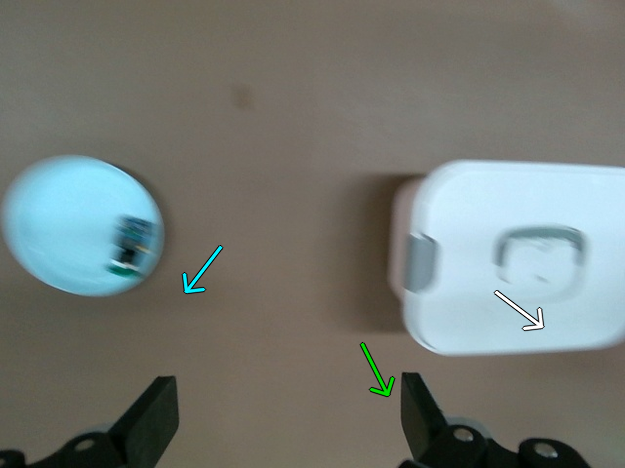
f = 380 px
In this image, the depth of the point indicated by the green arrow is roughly 25.1 inches.
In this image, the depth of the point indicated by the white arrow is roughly 19.2 inches.
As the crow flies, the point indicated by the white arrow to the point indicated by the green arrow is 10.8 inches.
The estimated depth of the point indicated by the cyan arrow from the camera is 21.9 inches.
